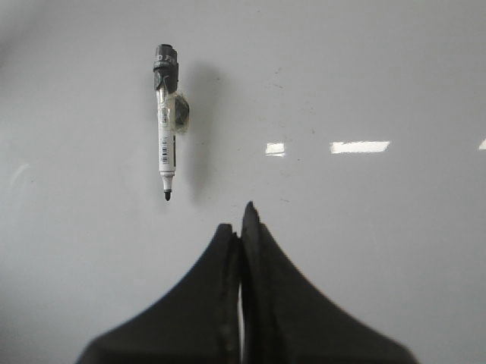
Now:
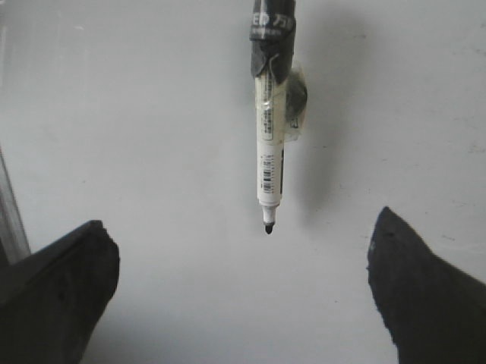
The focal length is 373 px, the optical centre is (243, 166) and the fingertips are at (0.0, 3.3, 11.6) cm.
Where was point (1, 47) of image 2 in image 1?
out of view
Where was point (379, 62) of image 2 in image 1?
[228, 93]
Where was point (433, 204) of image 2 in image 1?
[271, 177]
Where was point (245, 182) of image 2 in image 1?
[152, 171]
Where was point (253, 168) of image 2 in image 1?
[156, 160]
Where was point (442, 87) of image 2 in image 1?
[262, 105]
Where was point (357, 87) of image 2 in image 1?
[218, 107]
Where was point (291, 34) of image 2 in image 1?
[175, 67]
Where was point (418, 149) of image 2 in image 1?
[256, 142]
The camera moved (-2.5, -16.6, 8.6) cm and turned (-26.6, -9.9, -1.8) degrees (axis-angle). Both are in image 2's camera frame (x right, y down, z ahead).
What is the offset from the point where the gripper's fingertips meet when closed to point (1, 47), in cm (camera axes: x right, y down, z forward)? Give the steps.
Same point in image 1: out of view, so can't triangulate
Depth by eye ≈ 23.0 cm
Right of the camera ≈ -14.7 cm
Down from the camera ≈ -7.3 cm
Offset = (right, down, depth) − fingertips = (-14.7, -7.3, 23.0) − (0.0, 3.3, 11.6) = (-14.7, -10.6, 11.4) cm
Between the fingers? no
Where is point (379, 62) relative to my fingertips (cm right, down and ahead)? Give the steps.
Same point in image 1: (228, 93)
Lens distortion: small
Corrected for the turn = (228, 93) rotated by (26.6, 9.9, 1.8) degrees = (304, -124)
Shift in y = -124 − 62 = -186 px
Pixels from centre = -124 − 166 = -290 px
Depth = (focal length × move down − pixels from centre × move ahead) / shift = (373 × (-16.6) − (-290) × 8.6) / (-186) = (-6191.8 − (-2494)) / (-186) = -3697.8 / (-186) = 19.9 cm
Right of the camera = (x − centre x) × depth / focal length = (379 − 243) × 19.9 / 373 = 7.3 cm
Down from the camera = (y − centre y) × depth / focal length = (62 − 166) × 19.9 / 373 = -5.5 cm
Offset = (right, down, depth) − fingertips = (7.3, -5.5, 19.9) − (0.0, 3.3, 11.6) = (7.3, -8.8, 8.3) cm
Between the fingers? no
